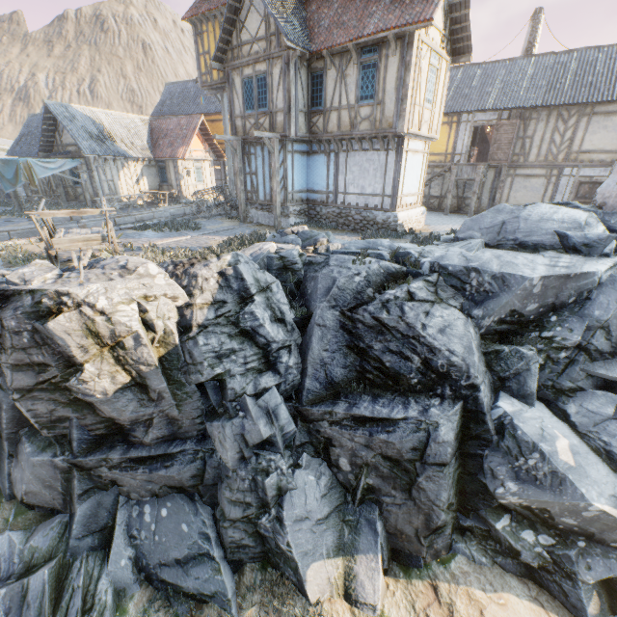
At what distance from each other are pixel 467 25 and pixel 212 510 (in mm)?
19681

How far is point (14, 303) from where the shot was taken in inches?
280

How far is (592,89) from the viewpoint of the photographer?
51.6 feet

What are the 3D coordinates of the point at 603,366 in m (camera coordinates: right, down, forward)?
(9.48, 1.87, 9.90)

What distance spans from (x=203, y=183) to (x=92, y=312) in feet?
74.2

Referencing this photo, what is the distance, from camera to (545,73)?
56.8ft

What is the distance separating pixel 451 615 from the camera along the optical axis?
26.0 feet

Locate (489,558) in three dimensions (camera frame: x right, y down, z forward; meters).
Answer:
(5.39, 7.46, 9.20)

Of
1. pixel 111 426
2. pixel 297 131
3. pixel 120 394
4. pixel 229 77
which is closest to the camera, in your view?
pixel 120 394

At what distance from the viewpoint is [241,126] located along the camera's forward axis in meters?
15.1

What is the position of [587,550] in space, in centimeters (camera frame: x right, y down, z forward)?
(781, 678, 863)

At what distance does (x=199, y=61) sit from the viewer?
56.7 feet

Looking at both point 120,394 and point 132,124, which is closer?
point 120,394

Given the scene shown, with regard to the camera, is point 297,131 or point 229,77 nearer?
point 297,131

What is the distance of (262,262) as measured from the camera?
9773 mm

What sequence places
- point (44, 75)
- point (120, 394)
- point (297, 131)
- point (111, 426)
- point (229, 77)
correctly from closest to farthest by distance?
point (120, 394), point (111, 426), point (297, 131), point (229, 77), point (44, 75)

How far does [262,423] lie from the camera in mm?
7957

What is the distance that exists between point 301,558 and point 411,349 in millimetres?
6146

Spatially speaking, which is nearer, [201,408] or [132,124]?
[201,408]

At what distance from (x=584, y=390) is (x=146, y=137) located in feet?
101

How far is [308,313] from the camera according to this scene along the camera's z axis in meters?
9.10

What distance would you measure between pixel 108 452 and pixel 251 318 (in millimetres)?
5196

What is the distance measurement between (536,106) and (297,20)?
43.5 ft
